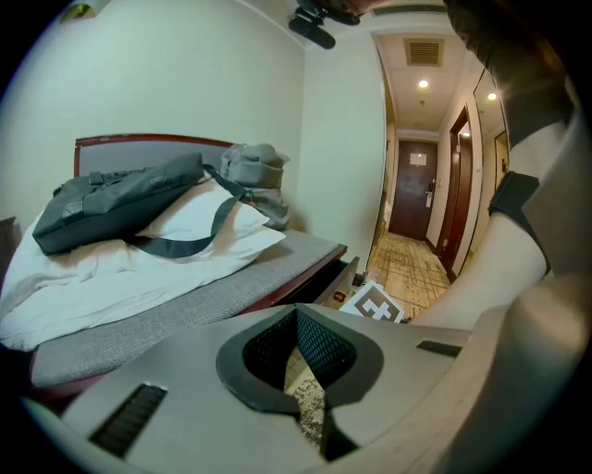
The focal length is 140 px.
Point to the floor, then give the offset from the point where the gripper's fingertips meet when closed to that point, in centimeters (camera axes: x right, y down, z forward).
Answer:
[412, 265], offset (138.0, 28.1, 119.3)

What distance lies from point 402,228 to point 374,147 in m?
2.562

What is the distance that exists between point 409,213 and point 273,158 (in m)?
3.123

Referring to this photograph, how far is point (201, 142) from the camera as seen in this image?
1.620 feet

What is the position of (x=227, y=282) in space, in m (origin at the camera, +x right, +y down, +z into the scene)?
(-0.129, 0.094, 0.260)

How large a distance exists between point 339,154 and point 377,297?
3.322ft

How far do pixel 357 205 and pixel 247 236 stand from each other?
0.827m

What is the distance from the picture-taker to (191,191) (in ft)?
1.037

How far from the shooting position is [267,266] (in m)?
0.337

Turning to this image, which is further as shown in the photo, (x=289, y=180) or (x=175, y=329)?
(x=289, y=180)

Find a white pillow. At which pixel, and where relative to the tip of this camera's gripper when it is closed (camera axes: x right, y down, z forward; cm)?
(191, 214), offset (-23.6, -10.4, 17.2)

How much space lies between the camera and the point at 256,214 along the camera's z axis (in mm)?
345

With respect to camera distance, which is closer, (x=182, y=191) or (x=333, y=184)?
(x=182, y=191)

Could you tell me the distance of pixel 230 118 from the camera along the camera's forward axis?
57.2 centimetres

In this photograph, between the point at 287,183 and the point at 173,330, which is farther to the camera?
the point at 287,183

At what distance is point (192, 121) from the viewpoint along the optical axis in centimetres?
44.6

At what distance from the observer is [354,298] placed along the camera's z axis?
15.3 centimetres

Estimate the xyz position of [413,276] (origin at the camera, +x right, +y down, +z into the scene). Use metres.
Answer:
(1.198, 0.393, 1.086)

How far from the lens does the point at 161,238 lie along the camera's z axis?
0.229 meters
